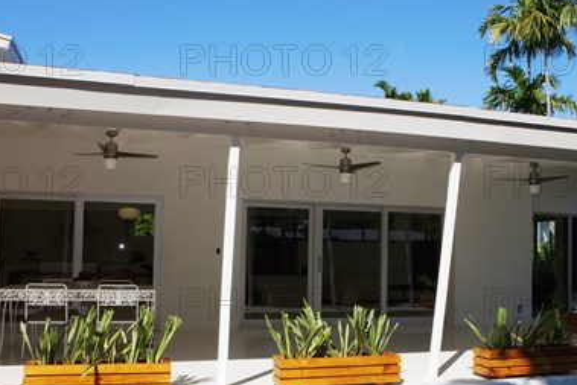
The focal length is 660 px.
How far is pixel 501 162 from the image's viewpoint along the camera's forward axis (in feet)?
29.9

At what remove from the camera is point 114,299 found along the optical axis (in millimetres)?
7187

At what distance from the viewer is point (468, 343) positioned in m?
8.89

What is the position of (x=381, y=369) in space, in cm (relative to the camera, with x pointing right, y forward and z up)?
(86, 597, -163)

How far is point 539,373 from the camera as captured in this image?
645 centimetres

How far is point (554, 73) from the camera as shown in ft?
65.5

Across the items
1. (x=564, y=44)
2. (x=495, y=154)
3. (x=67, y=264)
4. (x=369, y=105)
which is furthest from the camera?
(x=564, y=44)

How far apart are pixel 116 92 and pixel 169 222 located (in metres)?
4.68

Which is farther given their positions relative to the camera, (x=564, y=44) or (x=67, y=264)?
(x=564, y=44)

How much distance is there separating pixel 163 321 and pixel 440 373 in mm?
4450

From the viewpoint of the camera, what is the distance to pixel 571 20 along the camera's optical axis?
19.0 meters

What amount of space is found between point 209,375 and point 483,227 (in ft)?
20.5

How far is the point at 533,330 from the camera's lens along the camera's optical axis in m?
6.71

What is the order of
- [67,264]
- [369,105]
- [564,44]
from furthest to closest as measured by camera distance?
[564,44] → [67,264] → [369,105]

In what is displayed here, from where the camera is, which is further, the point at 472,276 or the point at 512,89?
the point at 512,89

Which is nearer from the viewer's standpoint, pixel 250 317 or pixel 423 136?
pixel 423 136

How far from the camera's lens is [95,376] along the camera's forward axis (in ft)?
17.4

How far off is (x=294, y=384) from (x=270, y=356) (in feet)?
6.07

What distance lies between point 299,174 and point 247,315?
2.30 meters

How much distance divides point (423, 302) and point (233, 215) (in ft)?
20.3

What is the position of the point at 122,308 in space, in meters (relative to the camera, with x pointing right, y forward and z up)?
(-2.35, 9.44, -1.65)

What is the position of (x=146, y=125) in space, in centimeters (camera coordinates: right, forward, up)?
(-118, 562, 55)

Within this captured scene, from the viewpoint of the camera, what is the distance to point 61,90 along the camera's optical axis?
5089mm
